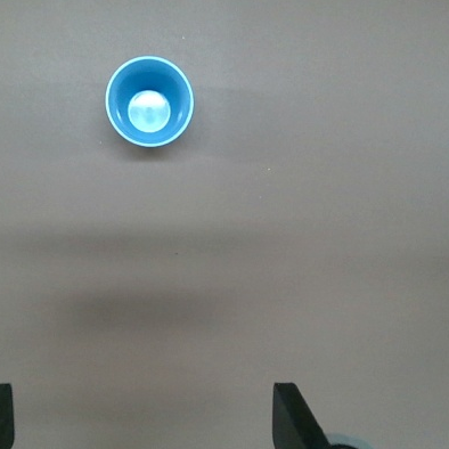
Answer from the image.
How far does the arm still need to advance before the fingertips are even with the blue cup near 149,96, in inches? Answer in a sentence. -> The blue cup near 149,96 lies ahead of the gripper tips, along the gripper axis, by 13.8 inches.
